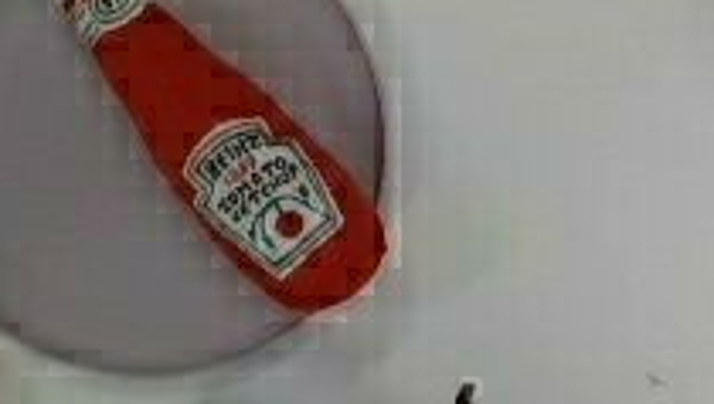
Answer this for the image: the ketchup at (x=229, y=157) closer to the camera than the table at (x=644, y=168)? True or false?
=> True
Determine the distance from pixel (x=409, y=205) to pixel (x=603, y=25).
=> 0.140 m
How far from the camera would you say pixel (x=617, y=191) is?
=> 0.547 m
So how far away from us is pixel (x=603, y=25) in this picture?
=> 0.554 m
